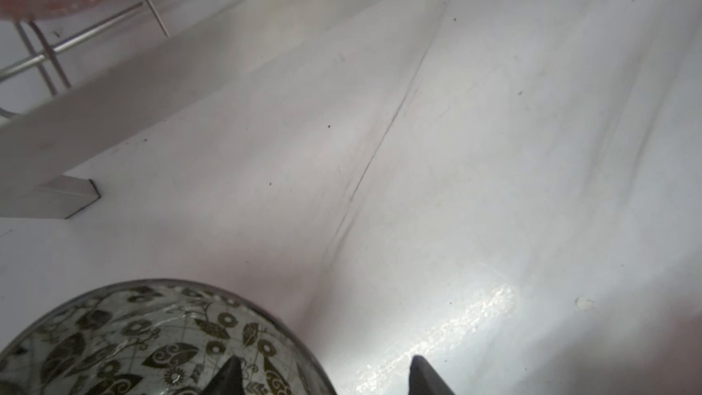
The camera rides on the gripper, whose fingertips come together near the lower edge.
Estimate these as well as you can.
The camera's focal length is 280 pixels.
[request] Distance the end effector must still advance to draw even with the leaf bowl at pixel (105, 382), in millimeters? A rough figure will do.
[reply] 12
[request] Calculate the end-effector-frame translation, excluding approach, that aligns the gripper with the leaf bowl at pixel (105, 382). Use millimeters. A rough figure will do.
[reply] left by 89; down by 20
